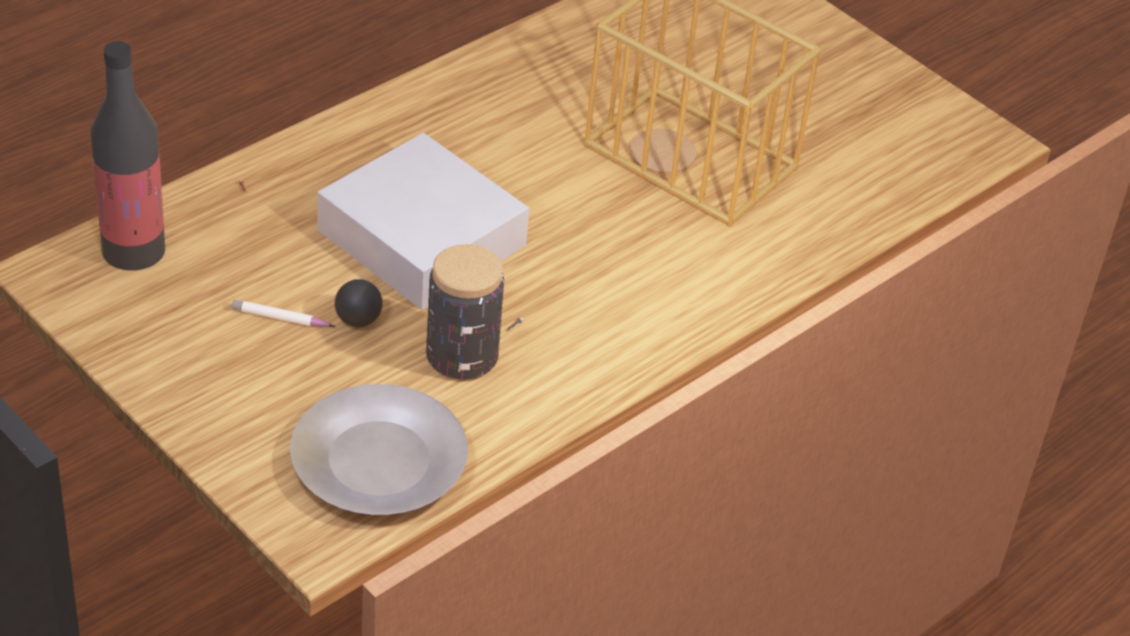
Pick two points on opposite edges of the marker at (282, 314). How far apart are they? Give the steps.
Actual size: about 12.5 cm
Endpoints: (232, 304), (335, 326)
Size in the image = sqrt((335 - 232)^2 + (326 - 304)^2) = 105 px
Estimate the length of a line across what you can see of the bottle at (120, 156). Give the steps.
Actual size: about 7.5 cm
Endpoints: (92, 159), (158, 153)
Size in the image = sqrt((158 - 92)^2 + (159 - 153)^2) = 66 px
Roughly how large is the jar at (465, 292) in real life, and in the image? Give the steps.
Actual size: about 15.9 cm
Endpoints: (461, 378), (468, 243)
Size in the image = sqrt((468 - 461)^2 + (378 - 243)^2) = 135 px
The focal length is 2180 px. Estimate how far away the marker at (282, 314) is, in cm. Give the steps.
Depth = focal length * actual size / size in the image = 2180 * 12.5 / 105 = 259.5 cm
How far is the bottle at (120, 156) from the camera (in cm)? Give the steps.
Depth = focal length * actual size / size in the image = 2180 * 7.5 / 66 = 247.7 cm
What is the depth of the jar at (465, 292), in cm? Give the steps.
Depth = focal length * actual size / size in the image = 2180 * 15.9 / 135 = 256.8 cm
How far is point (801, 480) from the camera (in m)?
2.670
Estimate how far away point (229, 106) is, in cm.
409.6
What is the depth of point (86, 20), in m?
4.252
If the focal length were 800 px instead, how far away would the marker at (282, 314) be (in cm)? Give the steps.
Depth = focal length * actual size / size in the image = 800 * 12.5 / 105 = 95.2 cm
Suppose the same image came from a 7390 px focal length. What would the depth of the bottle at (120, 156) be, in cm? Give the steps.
Depth = focal length * actual size / size in the image = 7390 * 7.5 / 66 = 839.8 cm
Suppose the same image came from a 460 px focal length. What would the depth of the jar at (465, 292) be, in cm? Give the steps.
Depth = focal length * actual size / size in the image = 460 * 15.9 / 135 = 54.2 cm
